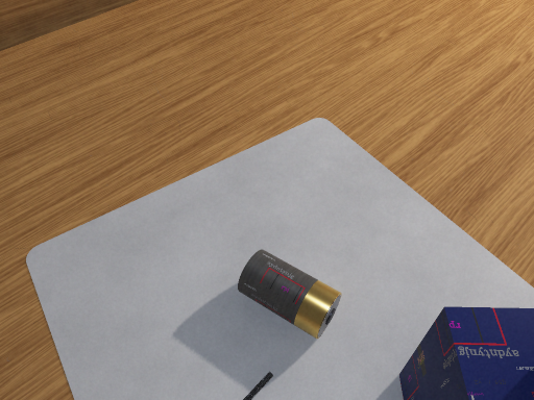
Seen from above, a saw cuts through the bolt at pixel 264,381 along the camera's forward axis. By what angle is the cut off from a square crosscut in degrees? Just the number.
46
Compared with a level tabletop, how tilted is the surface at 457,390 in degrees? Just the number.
90
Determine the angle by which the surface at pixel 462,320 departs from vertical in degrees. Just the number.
90
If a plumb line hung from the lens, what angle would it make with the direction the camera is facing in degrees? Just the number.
41
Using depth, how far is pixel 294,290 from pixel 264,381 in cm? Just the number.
5.7
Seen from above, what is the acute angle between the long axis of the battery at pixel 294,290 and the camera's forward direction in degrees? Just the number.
55
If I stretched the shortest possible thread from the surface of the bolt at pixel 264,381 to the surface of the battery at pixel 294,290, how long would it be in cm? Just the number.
3.2
